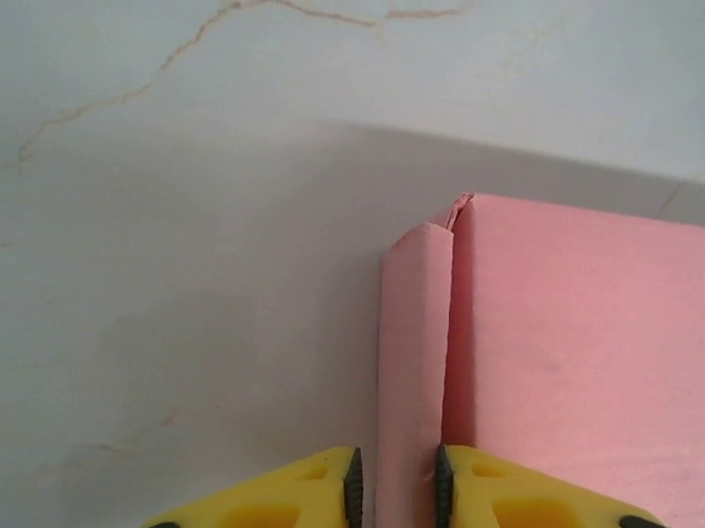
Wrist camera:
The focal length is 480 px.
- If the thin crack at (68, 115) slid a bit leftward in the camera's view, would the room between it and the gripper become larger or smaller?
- larger
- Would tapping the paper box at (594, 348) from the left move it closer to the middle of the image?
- no
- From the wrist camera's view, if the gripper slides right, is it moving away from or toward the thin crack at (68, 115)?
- away from
